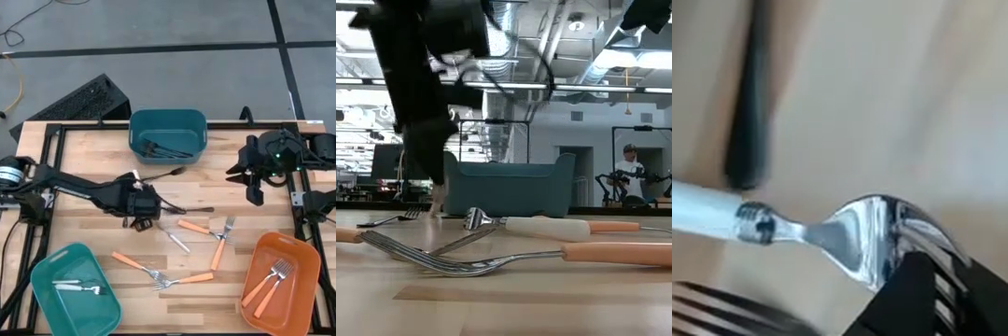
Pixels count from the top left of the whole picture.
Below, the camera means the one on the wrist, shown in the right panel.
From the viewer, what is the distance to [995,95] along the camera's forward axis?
0.16 metres

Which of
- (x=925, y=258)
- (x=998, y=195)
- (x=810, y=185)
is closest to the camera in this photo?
(x=925, y=258)

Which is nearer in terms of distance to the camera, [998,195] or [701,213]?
[998,195]

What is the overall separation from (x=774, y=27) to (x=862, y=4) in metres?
0.03

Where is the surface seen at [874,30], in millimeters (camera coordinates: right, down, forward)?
(11, -44, 173)

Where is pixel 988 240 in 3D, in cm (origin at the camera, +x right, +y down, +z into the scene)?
(4.4, 2.1, 15.4)

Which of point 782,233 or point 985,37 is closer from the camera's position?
point 985,37

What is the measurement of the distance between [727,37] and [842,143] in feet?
0.19

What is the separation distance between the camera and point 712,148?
196 mm

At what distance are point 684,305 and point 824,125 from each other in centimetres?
8.3

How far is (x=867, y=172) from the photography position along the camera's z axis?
6.74 inches

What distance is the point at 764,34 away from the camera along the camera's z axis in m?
0.19

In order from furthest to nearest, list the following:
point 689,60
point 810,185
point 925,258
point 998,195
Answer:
1. point 689,60
2. point 810,185
3. point 998,195
4. point 925,258

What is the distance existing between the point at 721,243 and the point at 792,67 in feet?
0.22

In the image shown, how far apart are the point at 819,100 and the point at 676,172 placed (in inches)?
2.42

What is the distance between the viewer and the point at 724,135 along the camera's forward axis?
0.636 ft

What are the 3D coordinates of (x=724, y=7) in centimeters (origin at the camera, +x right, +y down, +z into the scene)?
(-4.0, -5.7, 19.7)

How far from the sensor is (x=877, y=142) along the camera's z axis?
17.0 cm

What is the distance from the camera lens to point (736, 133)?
0.630ft

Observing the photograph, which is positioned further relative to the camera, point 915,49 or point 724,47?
point 724,47

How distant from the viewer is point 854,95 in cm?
17.4

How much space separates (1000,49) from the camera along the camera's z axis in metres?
0.16

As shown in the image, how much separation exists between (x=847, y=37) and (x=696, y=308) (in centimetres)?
10.8
